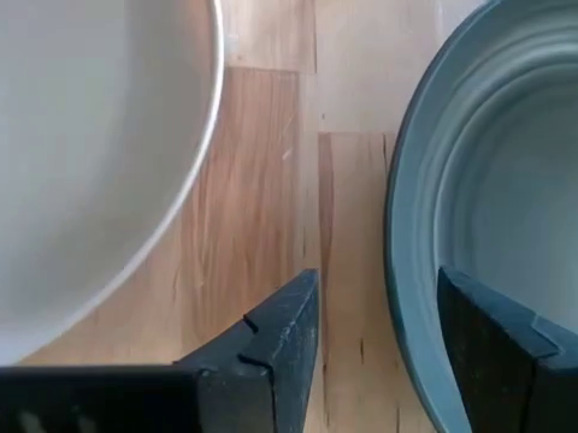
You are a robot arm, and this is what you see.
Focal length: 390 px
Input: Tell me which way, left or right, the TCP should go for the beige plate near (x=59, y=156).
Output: left
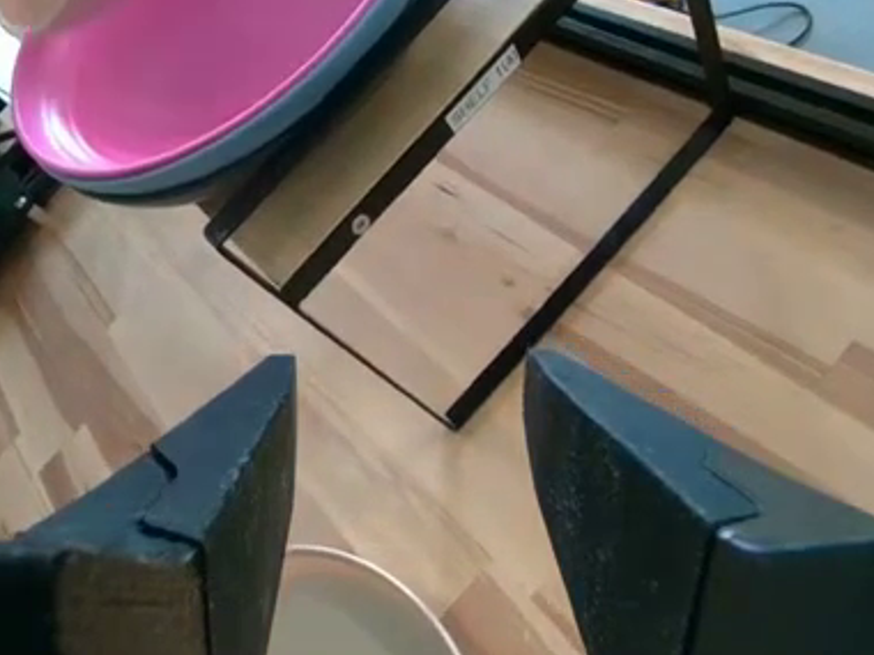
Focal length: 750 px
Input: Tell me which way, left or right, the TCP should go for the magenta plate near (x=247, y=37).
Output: left
